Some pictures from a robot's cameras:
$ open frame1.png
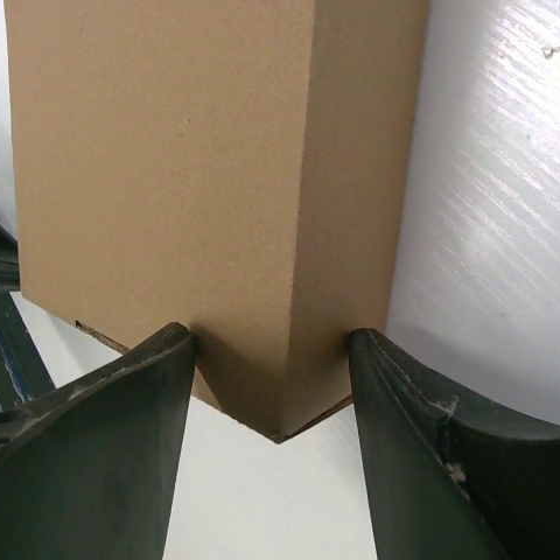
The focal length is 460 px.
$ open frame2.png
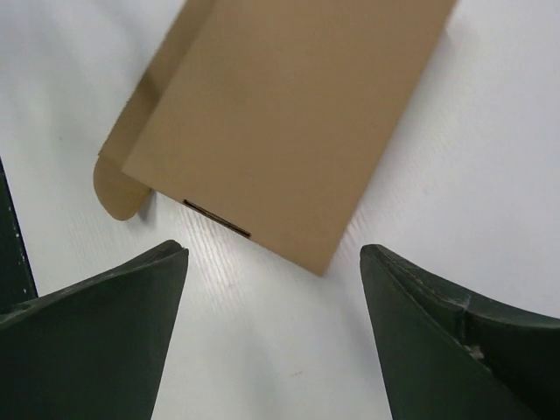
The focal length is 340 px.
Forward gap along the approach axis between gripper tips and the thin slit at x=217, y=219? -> 3.2 inches
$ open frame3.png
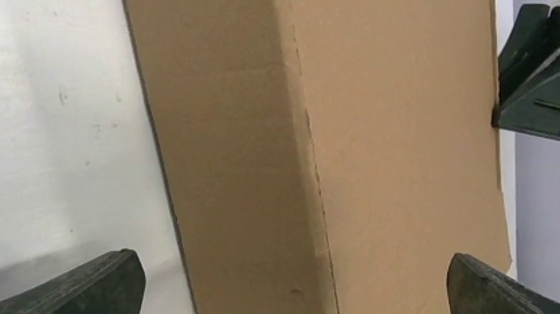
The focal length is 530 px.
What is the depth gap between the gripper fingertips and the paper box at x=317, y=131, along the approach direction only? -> 1.5 inches
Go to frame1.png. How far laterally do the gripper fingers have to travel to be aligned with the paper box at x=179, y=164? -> Left: 1.2 inches
